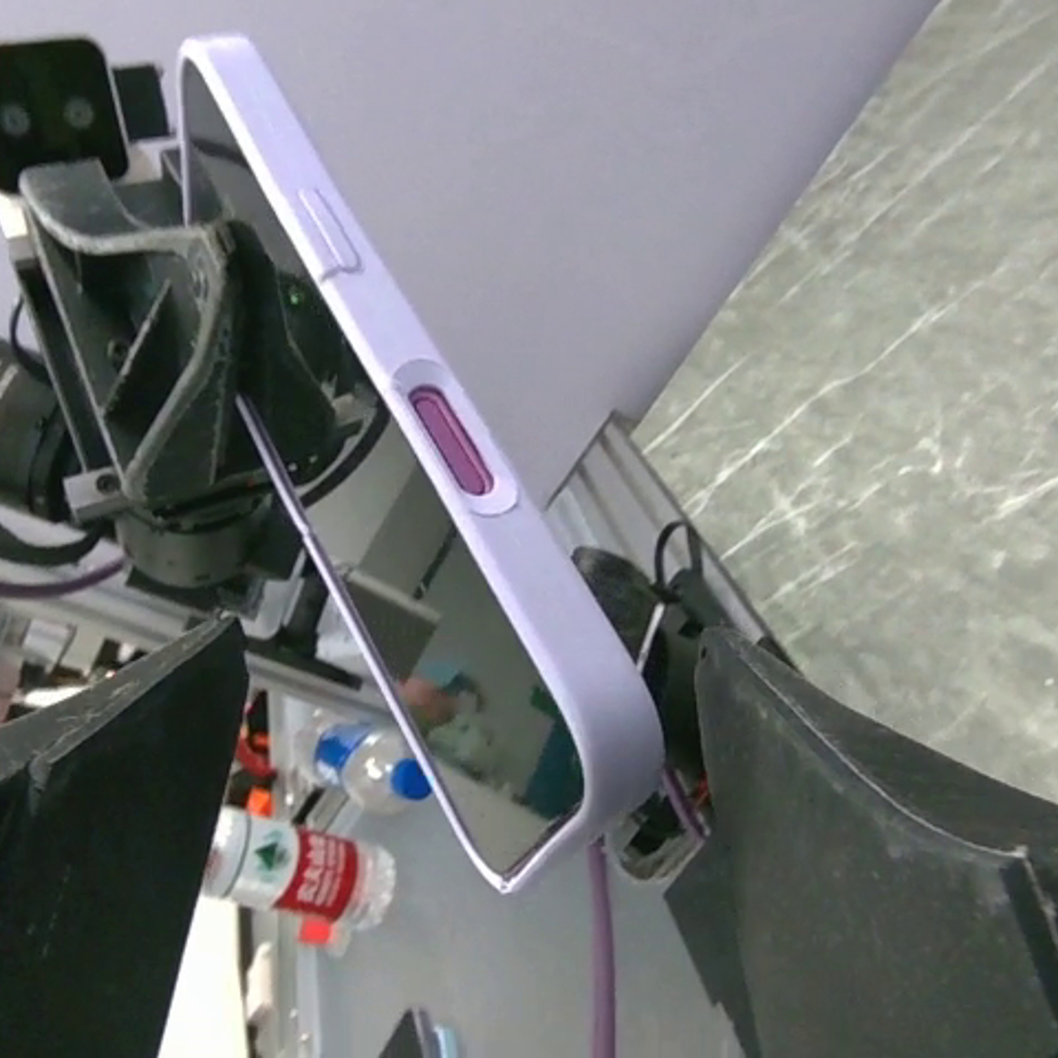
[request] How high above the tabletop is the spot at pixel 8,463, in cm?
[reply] 36.2 centimetres
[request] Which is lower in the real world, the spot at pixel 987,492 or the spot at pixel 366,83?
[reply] The spot at pixel 987,492
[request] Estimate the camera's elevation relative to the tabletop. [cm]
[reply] 35.2 centimetres
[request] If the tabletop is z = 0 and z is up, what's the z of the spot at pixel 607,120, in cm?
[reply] 13.7 centimetres
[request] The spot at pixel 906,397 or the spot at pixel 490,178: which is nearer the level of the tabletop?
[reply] The spot at pixel 906,397
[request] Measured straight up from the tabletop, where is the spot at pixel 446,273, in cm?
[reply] 17.5 centimetres
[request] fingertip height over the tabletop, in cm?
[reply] 28.7 centimetres
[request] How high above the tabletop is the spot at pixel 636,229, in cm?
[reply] 7.7 centimetres
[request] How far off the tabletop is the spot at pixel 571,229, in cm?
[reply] 11.7 centimetres
